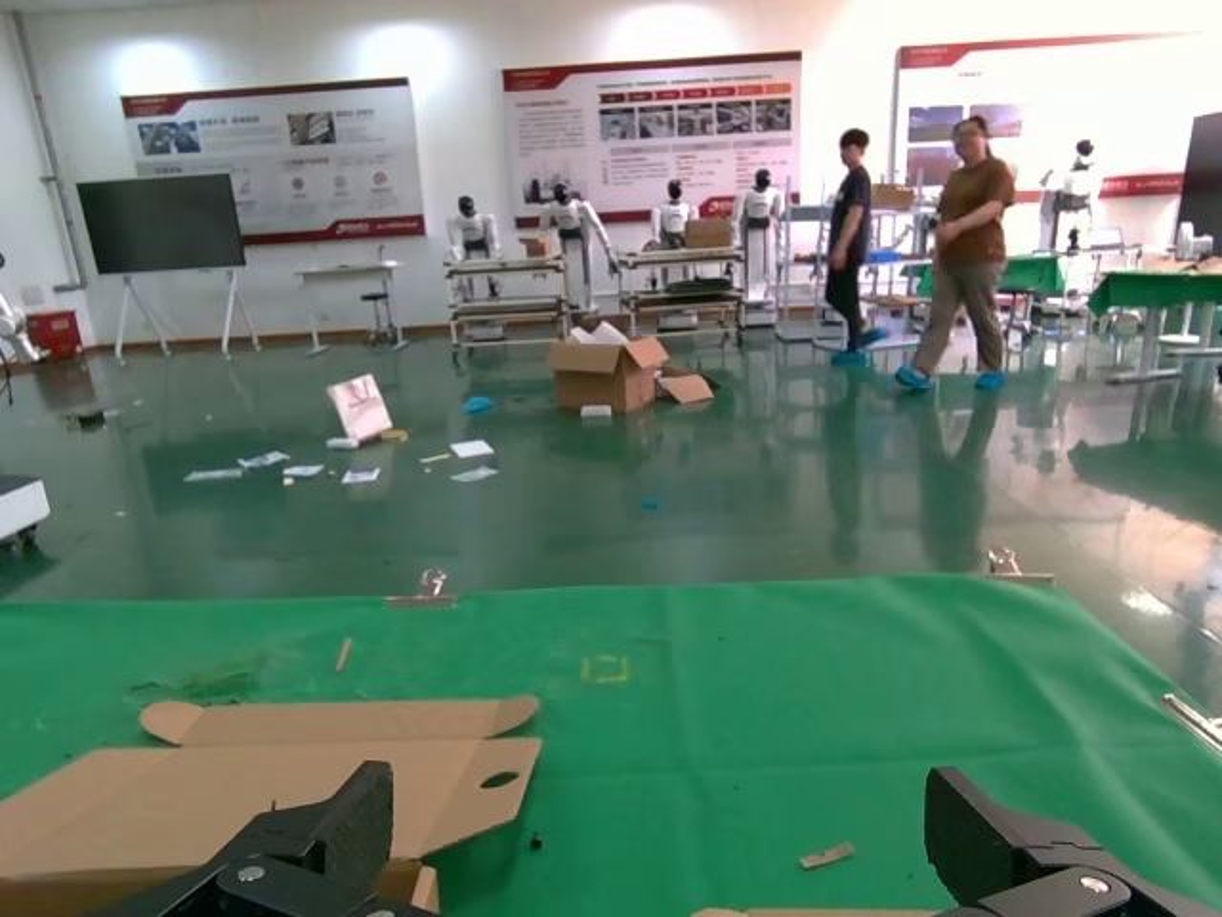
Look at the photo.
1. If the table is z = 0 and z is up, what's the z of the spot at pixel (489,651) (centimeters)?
0.0 centimetres
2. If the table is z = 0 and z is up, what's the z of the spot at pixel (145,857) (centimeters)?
3.9 centimetres
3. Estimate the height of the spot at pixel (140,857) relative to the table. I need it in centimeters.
3.9 centimetres
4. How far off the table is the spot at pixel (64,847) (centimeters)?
3.8 centimetres
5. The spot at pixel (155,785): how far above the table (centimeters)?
1.8 centimetres
